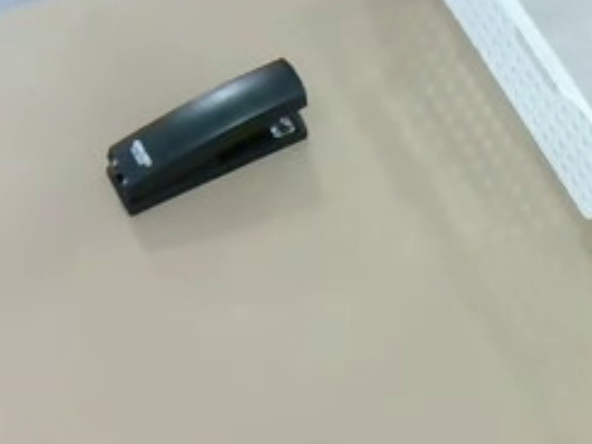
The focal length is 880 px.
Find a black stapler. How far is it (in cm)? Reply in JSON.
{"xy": [247, 119], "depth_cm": 46.8}
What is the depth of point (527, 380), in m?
0.510
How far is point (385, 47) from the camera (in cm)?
57.2
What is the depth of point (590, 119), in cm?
50.5
